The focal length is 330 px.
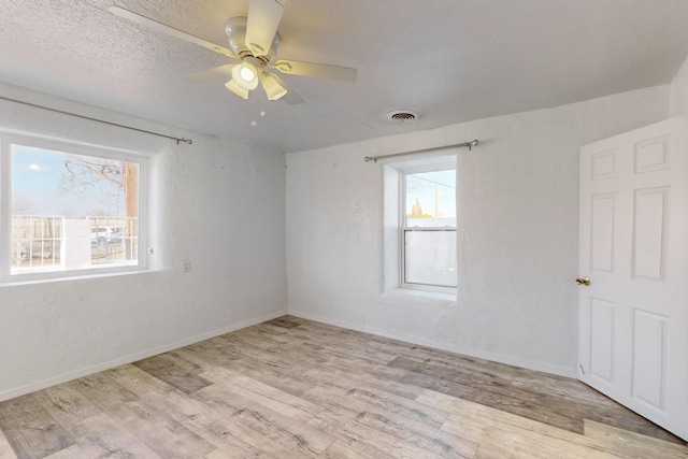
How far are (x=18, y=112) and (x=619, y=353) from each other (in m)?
4.78

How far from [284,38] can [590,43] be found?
1.73 metres

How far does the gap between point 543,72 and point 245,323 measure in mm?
3931

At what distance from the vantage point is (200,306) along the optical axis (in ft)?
12.1

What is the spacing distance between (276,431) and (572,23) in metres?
2.86

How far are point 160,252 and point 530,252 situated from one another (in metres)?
3.60

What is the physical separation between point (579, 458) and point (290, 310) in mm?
3538

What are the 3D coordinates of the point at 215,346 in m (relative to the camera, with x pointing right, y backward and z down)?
(-1.37, -3.50, 1.25)

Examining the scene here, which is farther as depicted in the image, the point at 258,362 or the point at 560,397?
the point at 258,362

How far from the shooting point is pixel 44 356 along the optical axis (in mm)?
2615

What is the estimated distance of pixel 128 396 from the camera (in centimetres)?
249

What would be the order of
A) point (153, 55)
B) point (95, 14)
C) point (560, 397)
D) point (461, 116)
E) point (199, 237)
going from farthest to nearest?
point (199, 237) → point (461, 116) → point (560, 397) → point (153, 55) → point (95, 14)

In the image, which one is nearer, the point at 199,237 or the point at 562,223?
the point at 562,223

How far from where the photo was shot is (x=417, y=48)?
1.92 metres

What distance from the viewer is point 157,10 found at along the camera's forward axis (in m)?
1.59

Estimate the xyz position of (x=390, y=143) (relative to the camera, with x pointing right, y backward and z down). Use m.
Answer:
(0.53, -3.74, -0.98)

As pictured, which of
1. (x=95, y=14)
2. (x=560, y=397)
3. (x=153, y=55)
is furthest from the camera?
(x=560, y=397)

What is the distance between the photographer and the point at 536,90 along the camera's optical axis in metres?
2.50

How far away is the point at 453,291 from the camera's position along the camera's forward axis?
12.0ft

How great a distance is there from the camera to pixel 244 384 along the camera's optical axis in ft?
8.79

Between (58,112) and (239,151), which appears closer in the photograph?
(58,112)

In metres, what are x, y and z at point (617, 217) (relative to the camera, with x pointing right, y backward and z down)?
(1.97, -2.37, -0.09)

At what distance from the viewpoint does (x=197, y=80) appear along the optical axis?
6.23 feet
